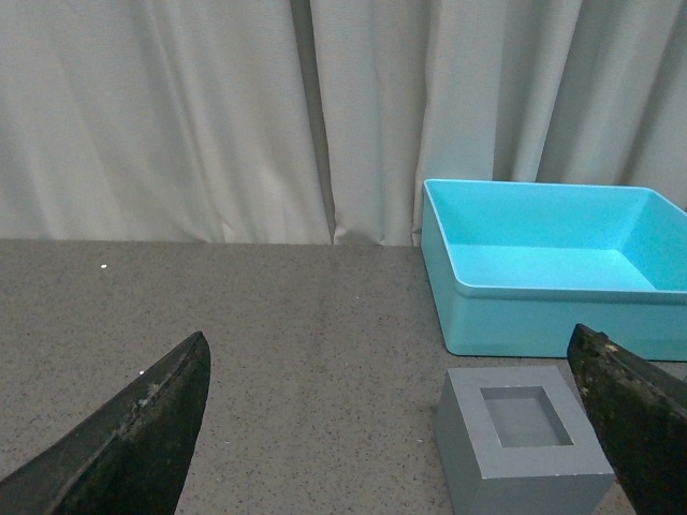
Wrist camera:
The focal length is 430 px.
Q: Give the horizontal offset in the image from the fingertips to the square-recess cube near <523, 440>. Answer in centimetres.
A: I'd say 12.1 centimetres right.
Q: Determine the axial distance between the fingertips and the square-recess cube near <523, 440>. Answer in centimetres.
A: About 12.4 centimetres along the axis.
